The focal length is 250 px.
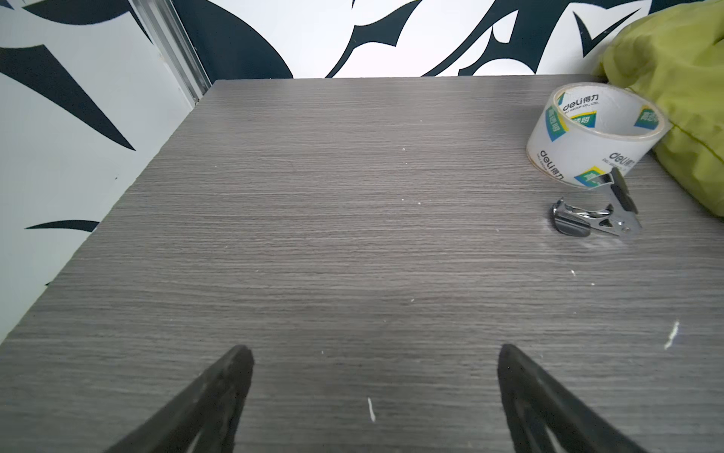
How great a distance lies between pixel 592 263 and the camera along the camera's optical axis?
0.606 feet

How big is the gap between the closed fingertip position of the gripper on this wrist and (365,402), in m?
0.065

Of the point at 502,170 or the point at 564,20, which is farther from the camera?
the point at 564,20

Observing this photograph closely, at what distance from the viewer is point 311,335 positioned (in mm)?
164

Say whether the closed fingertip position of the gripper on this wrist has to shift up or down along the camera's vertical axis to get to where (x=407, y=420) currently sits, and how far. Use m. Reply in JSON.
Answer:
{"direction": "down", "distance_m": 0.050}

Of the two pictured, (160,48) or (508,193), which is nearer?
(508,193)

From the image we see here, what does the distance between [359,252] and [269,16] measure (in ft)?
1.255

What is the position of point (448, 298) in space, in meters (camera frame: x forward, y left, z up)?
(0.174, -0.054, -0.052)

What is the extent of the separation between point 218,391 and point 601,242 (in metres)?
0.256

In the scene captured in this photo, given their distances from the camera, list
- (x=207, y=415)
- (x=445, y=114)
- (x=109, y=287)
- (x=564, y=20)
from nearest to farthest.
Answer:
(x=207, y=415)
(x=109, y=287)
(x=445, y=114)
(x=564, y=20)

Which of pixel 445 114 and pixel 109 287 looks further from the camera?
pixel 445 114

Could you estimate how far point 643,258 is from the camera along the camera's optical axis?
0.186 metres

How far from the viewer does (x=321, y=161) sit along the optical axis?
272 millimetres

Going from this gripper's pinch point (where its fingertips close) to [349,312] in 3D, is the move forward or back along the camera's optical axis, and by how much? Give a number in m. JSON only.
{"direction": "forward", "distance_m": 0.077}

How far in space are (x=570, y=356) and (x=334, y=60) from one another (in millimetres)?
450

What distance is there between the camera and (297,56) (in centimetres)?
41.5

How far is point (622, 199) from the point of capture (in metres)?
0.174

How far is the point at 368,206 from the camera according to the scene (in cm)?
22.9

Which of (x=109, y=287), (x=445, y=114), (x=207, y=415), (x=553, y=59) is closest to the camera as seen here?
(x=207, y=415)

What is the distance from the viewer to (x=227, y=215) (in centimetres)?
23.1

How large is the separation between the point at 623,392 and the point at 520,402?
0.111 meters

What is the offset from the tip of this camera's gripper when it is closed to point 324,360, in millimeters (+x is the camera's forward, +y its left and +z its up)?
(60, 27, -31)

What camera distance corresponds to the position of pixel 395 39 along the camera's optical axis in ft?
1.280

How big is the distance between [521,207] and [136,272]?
321 mm

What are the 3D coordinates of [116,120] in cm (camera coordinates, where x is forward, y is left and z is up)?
(31.1, 31.4, 11.2)

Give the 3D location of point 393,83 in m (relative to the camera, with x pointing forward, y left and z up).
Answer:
(0.374, -0.035, 0.184)

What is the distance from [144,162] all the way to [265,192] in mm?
234
